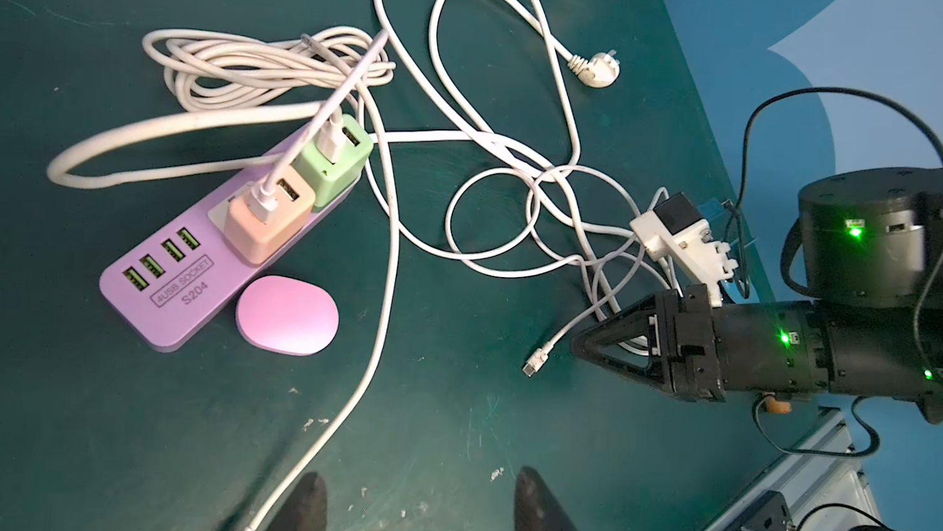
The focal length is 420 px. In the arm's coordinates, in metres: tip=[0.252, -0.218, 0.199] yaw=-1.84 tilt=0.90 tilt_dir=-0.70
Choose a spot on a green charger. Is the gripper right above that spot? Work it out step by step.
Green charger: at (328, 176)
Where the gripper would land: (272, 424)
Error right in the picture ≈ 0.003 m
Error up in the picture ≈ 0.118 m
Picture right, in the arm's axes = (cos(yaw), sin(yaw)) = (cos(-1.84), sin(-1.84)) = (-0.266, -0.964)
Picture up, in the arm's axes = (-sin(yaw), cos(yaw)) = (0.964, -0.266)
Move = error right · picture right + error up · picture up = 0.003 · (-0.266, -0.964) + 0.118 · (0.964, -0.266) = (0.113, -0.034) m
Goal = tip + move = (0.252, -0.218) + (0.113, -0.034) = (0.365, -0.252) m
Length of the move = √(0.113² + (-0.034)²) = 0.118 m
Lined up (within 0.02 m)? 0.118 ≥ 0.02, so no
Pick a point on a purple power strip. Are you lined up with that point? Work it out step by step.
Purple power strip: at (172, 302)
Where the gripper would land: (272, 424)
Error right in the picture ≈ -0.062 m
Error up in the picture ≈ 0.058 m
Picture right, in the arm's axes = (cos(yaw), sin(yaw)) = (cos(-1.84), sin(-1.84)) = (-0.266, -0.964)
Picture up, in the arm's axes = (-sin(yaw), cos(yaw)) = (0.964, -0.266)
Move = error right · picture right + error up · picture up = -0.062 · (-0.266, -0.964) + 0.058 · (0.964, -0.266) = (0.072, 0.044) m
Goal = tip + move = (0.252, -0.218) + (0.072, 0.044) = (0.324, -0.174) m
Length of the move = √(0.072² + 0.044²) = 0.084 m
Lined up (within 0.02 m)? 0.084 ≥ 0.02, so no
